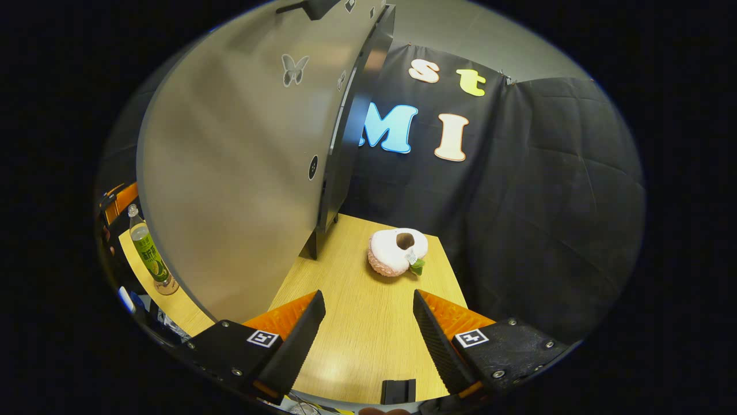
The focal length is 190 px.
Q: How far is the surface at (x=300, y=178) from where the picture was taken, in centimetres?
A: 24 cm
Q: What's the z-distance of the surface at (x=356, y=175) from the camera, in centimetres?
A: 83 cm
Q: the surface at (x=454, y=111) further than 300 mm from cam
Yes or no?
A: yes
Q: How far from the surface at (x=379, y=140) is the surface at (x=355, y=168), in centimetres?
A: 18 cm
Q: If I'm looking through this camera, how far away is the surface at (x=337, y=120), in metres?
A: 0.31 m
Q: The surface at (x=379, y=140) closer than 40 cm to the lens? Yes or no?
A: no
